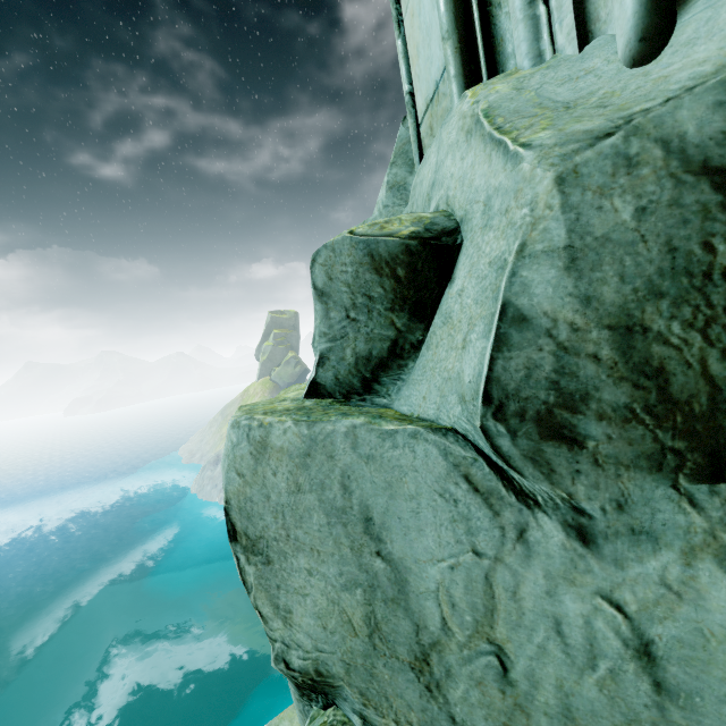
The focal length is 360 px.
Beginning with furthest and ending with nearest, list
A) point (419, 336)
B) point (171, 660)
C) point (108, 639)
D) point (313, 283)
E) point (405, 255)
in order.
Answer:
point (108, 639), point (171, 660), point (313, 283), point (419, 336), point (405, 255)

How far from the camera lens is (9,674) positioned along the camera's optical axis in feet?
97.7

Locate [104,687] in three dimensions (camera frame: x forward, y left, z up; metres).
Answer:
(28.55, 20.30, -25.56)

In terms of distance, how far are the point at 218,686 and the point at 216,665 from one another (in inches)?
77.9

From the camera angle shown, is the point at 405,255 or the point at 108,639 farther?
the point at 108,639

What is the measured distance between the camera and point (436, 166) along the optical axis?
4.82 ft

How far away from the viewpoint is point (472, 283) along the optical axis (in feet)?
3.25

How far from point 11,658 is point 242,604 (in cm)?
1912

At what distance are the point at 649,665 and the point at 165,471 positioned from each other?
7887 cm

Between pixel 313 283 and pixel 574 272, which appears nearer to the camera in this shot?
pixel 574 272

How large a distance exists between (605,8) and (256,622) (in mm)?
38667

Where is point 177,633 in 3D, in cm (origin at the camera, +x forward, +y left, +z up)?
(3119, 1593, -2324)

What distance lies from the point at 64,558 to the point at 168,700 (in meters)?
38.7

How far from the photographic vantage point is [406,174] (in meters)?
2.11

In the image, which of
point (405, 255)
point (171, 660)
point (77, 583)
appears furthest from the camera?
point (77, 583)

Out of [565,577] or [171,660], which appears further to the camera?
[171,660]

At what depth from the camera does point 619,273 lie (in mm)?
750

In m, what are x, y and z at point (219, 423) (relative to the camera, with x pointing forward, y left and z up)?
(70.88, 28.02, -11.85)

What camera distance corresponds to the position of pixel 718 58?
0.72m

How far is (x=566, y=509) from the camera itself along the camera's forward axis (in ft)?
2.55

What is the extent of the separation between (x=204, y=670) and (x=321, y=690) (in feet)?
125

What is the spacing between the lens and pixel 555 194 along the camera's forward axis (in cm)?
79

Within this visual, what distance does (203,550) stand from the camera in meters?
37.5
